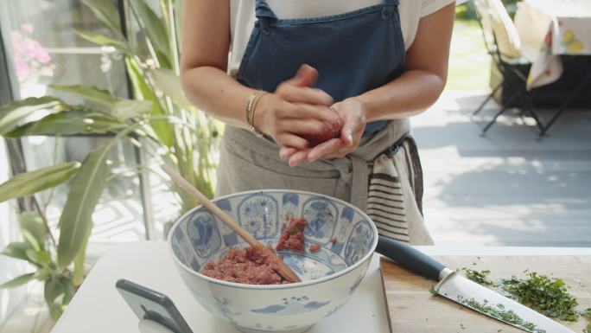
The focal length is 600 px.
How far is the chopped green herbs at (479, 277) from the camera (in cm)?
81.1
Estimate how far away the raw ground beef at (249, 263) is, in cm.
77.9
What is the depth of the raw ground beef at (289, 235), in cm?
86.0
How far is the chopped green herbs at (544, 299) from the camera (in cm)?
76.5
